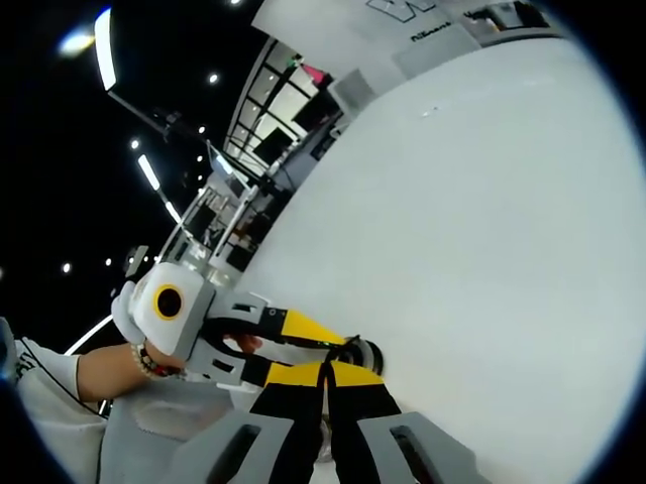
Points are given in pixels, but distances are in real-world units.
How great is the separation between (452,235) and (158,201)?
4.850m

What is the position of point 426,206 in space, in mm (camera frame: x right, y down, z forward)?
(99, -49, 189)

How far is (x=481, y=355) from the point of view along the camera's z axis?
8.4 centimetres

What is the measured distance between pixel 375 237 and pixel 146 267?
562.8 centimetres

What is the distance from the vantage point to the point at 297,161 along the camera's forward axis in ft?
6.428

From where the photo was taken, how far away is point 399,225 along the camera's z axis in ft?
0.674

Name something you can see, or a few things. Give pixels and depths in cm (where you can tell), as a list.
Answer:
- small metal wheel (360, 352): 12.8 cm
- thin black rubber ring (337, 346)

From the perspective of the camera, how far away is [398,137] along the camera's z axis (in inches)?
13.31

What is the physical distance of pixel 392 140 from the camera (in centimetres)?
35.3

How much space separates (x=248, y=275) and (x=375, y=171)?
15.85 inches

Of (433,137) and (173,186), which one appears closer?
(433,137)

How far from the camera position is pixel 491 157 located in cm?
14.7

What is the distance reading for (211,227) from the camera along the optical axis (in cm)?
326.7

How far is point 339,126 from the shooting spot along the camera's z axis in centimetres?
149.7

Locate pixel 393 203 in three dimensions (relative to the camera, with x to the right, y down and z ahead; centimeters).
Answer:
(7.8, -6.2, 23.5)

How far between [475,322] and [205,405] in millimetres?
355

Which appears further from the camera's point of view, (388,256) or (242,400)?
(242,400)

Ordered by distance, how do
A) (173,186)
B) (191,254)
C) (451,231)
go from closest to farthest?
(451,231) → (173,186) → (191,254)
